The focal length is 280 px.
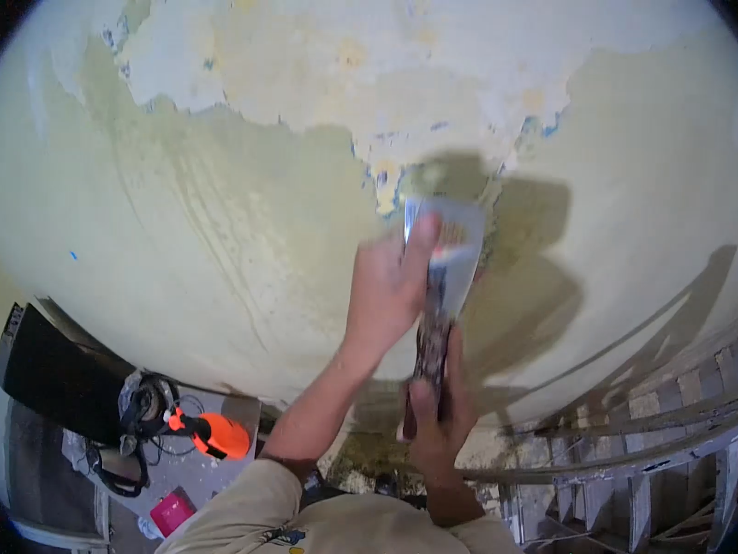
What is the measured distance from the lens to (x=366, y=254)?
8.02 inches

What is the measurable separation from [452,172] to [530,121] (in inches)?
2.72

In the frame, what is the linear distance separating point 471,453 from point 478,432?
0.121 m

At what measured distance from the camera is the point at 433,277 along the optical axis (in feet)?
0.701

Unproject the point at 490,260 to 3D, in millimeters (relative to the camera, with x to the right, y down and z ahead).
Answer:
(116, -16, 255)

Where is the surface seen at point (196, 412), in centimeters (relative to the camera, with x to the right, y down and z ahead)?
(-59.7, 46.3, 76.2)

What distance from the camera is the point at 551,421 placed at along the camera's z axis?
3.663 feet

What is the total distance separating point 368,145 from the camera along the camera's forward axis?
0.574 ft

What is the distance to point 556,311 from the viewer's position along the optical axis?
0.327 m

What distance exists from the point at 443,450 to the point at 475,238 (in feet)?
0.586

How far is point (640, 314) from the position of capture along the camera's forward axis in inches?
12.15

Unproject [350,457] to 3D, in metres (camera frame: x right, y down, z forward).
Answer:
(-0.097, 0.896, 1.205)

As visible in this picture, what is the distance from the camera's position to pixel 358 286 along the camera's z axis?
21.1cm

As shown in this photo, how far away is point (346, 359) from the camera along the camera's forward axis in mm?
214

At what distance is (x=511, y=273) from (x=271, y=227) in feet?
0.791

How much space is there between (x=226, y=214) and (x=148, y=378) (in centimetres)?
105.0

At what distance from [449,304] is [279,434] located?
229 millimetres

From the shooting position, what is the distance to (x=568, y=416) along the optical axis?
3.573 ft
